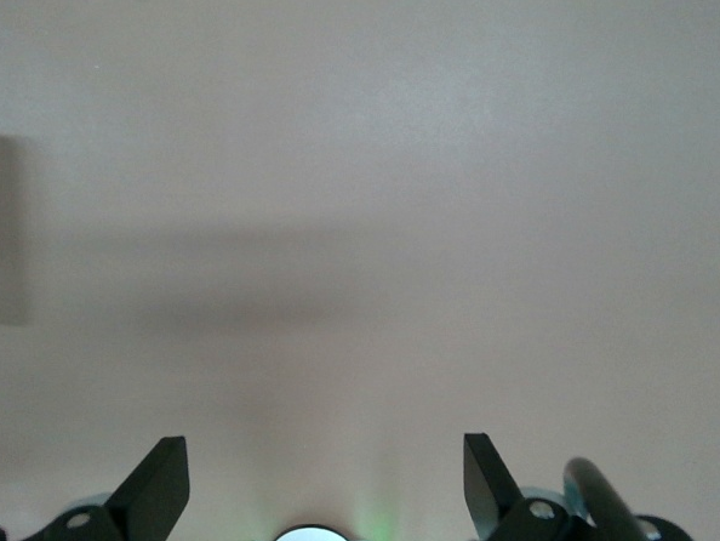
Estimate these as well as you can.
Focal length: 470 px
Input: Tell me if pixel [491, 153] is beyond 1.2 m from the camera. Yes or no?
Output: no
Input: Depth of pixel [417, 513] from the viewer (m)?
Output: around 0.709 m
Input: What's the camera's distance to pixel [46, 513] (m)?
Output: around 0.709 m
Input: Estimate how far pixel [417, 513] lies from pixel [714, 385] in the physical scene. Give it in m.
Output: around 0.465 m
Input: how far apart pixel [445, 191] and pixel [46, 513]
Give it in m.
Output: around 0.764 m
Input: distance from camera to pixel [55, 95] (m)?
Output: around 0.568 m
